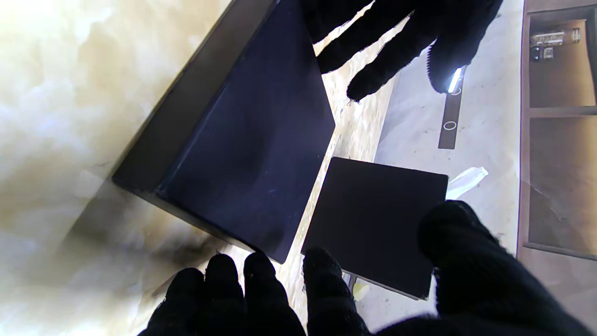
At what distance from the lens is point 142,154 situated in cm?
11.1

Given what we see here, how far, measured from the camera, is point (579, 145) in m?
0.531

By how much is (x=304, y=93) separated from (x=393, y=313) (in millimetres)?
593

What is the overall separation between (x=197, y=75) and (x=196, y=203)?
2.50 inches

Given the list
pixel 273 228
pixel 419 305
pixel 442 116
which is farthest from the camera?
pixel 442 116

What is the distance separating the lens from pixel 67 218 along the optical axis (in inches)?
4.00

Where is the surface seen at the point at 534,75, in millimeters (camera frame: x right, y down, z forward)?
(639, -237, 648)

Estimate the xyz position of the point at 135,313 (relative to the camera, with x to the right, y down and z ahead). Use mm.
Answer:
(-82, 79, 137)

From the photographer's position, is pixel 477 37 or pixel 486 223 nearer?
pixel 477 37

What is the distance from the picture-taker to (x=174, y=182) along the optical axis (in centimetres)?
9.9

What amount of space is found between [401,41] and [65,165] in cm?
20.1

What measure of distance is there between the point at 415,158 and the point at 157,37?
2.347 feet

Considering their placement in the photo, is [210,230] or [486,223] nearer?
[210,230]

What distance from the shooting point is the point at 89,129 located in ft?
0.337

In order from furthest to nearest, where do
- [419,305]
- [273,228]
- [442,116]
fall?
1. [442,116]
2. [419,305]
3. [273,228]

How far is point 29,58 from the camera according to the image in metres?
0.083

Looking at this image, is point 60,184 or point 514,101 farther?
point 514,101

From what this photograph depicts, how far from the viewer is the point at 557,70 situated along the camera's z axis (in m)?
0.625

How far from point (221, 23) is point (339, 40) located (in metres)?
0.096

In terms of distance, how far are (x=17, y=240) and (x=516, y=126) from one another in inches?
33.37

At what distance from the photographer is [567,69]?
0.614 m

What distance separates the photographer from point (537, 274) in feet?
1.561

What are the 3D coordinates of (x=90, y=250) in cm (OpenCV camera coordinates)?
(-8.7, 3.7, 11.1)
